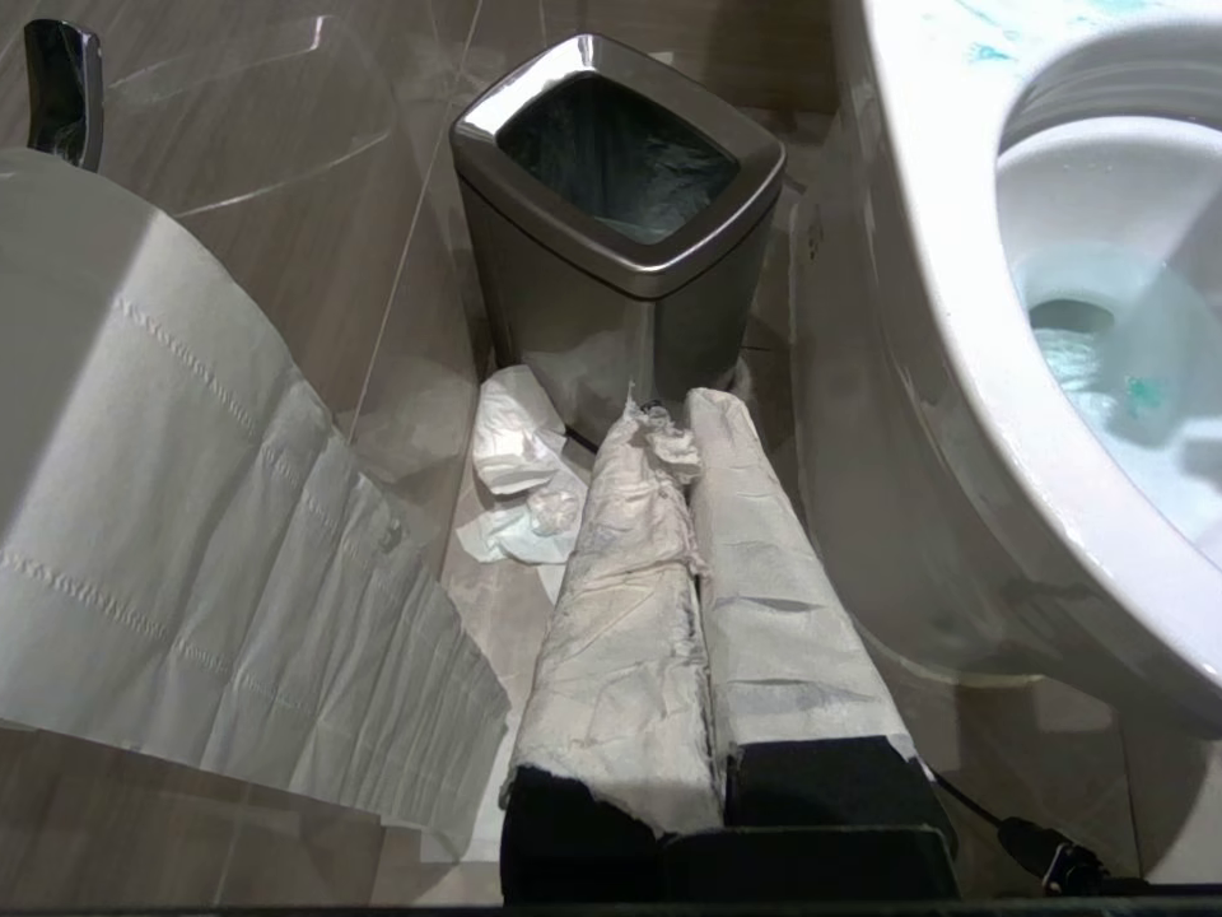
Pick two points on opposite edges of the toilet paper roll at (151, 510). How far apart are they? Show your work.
Actual size ≈ 9.7 cm
Edge pixels: (96, 740), (213, 259)
Size in the image = √((213 - 96)² + (740 - 259)²) = 495 px
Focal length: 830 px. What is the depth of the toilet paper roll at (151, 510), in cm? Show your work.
Distance = focal length · actual size / size in the image = 830 · 9.7 / 495 = 16.3 cm
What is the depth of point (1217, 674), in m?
0.302
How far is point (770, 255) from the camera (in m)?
0.914
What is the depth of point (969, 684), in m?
0.717
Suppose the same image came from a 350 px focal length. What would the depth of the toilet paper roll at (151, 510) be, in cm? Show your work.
Distance = focal length · actual size / size in the image = 350 · 9.7 / 495 = 6.9 cm
